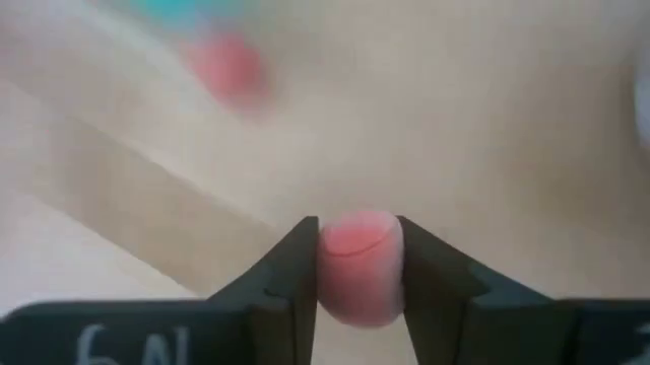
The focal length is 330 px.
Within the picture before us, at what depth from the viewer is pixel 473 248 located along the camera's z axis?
6.34 inches

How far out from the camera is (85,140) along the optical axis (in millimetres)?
185

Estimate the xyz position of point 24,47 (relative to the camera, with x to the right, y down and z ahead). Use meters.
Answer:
(-0.175, -0.079, 0.192)

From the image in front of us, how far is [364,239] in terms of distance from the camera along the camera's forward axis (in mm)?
85

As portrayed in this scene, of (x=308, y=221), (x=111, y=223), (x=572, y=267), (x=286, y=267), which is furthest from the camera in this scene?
(x=111, y=223)

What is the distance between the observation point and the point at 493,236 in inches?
6.31

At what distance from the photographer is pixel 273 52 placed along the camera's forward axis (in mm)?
176

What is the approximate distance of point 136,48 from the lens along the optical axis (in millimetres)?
185

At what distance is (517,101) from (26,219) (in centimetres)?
27.2

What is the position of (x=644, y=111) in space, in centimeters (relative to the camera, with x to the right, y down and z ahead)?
(14.7, -3.3, 15.0)

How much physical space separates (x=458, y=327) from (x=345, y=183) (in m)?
0.111

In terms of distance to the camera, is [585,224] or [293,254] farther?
[585,224]

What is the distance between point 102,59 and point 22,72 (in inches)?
1.96

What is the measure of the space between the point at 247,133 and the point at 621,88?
18.5cm

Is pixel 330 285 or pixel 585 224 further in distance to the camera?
pixel 585 224

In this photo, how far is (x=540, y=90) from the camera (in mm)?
161

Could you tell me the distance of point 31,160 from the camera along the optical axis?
0.615 feet

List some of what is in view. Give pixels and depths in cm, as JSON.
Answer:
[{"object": "pale pink berry", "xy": [360, 266], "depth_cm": 8.3}]
